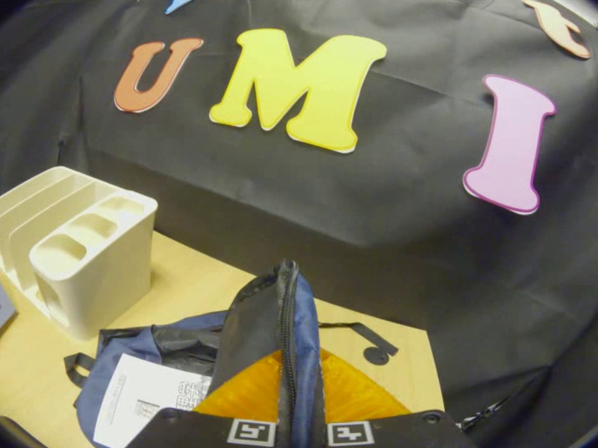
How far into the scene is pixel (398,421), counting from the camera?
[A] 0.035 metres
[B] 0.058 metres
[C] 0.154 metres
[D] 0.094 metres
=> B
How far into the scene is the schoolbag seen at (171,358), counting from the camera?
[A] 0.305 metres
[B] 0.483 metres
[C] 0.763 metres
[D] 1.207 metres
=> A
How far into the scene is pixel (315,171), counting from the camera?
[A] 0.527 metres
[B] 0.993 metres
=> A
